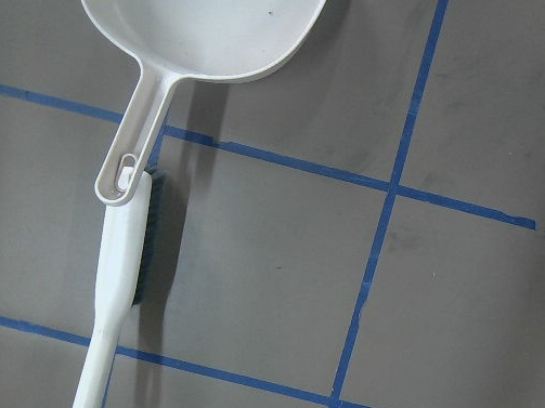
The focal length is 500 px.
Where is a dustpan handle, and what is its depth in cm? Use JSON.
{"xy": [144, 115], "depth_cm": 43.9}
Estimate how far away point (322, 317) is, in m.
0.535
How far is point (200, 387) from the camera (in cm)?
54.5
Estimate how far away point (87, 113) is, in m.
0.510
